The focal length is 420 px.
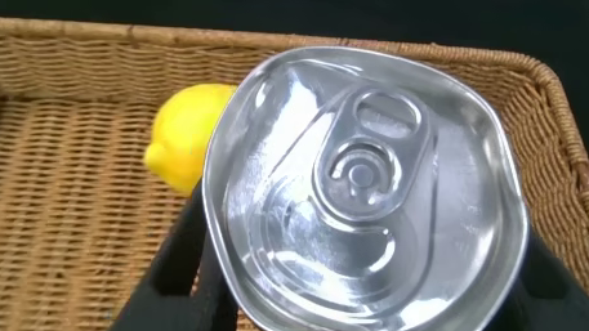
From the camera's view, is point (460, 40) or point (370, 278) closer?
point (370, 278)

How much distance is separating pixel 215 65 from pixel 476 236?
0.225 m

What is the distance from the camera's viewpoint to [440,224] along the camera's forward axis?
0.088 m

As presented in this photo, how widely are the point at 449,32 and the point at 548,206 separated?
0.188 metres

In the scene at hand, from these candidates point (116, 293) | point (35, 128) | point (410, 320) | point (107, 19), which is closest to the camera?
point (410, 320)

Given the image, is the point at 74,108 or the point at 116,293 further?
the point at 74,108

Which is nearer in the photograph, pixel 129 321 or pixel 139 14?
pixel 129 321

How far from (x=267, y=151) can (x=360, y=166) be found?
21 mm

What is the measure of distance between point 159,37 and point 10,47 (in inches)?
3.72

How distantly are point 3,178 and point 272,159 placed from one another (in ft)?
0.847

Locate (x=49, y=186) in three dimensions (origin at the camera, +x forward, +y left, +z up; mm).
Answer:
(275, 157, -14)

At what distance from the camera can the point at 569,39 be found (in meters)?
0.373

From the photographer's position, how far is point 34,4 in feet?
1.163

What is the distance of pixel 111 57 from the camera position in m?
0.275

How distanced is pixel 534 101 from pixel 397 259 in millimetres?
233

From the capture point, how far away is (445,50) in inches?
10.46

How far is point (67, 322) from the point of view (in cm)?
23.5

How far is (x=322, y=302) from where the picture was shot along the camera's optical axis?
8.4 cm

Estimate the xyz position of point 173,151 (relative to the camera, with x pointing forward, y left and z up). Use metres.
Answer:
(0.221, 0.063, 0.007)

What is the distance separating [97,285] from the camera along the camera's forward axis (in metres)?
0.245

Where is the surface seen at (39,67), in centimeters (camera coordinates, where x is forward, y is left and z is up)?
(28.4, 16.7, 6.4)

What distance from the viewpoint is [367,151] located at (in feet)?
0.305

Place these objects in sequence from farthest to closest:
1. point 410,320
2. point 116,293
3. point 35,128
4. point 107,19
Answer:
point 107,19 > point 35,128 > point 116,293 > point 410,320
